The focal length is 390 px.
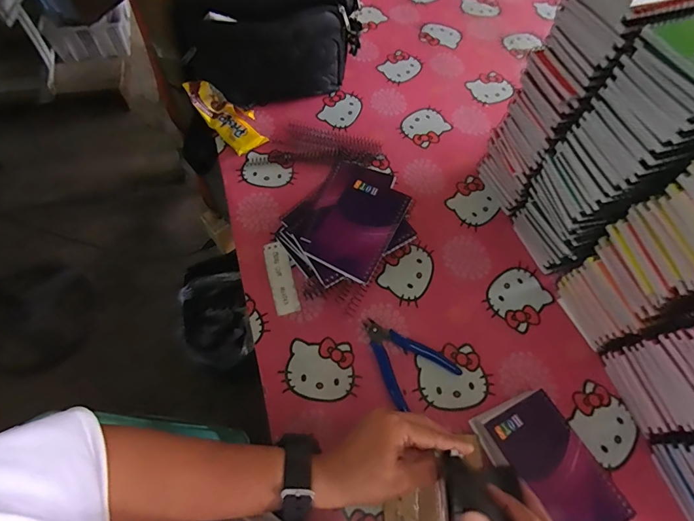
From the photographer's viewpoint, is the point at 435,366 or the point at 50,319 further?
the point at 50,319

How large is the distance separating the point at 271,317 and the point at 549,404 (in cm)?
32.7

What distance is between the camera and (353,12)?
602 mm

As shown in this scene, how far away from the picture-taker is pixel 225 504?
295 mm

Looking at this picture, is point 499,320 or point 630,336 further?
point 499,320

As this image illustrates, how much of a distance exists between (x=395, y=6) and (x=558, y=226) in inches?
24.54

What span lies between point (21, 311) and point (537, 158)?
1.48 m

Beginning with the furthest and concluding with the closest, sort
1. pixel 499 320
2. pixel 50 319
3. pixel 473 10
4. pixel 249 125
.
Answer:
1. pixel 50 319
2. pixel 473 10
3. pixel 249 125
4. pixel 499 320

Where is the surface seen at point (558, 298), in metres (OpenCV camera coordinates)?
(0.272, 0.049, 0.518)

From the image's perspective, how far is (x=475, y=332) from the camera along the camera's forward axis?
1.618 ft

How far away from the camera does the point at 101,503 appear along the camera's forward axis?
25.3 centimetres

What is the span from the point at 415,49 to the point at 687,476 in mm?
746

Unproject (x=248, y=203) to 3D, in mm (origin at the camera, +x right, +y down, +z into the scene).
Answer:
(-147, -84, 572)

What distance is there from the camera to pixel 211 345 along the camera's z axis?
3.797 feet

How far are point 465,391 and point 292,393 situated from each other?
200mm

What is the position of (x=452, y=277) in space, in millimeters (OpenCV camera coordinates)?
(140, 23, 529)

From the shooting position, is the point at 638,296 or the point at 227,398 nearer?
the point at 638,296

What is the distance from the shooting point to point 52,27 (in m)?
1.61

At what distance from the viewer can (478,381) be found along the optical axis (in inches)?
18.28

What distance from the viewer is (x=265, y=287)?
51.0 centimetres

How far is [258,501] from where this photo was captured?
303 millimetres

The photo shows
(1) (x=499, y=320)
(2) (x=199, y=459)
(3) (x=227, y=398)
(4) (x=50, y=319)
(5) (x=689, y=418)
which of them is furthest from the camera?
(4) (x=50, y=319)

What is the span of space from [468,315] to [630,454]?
216mm
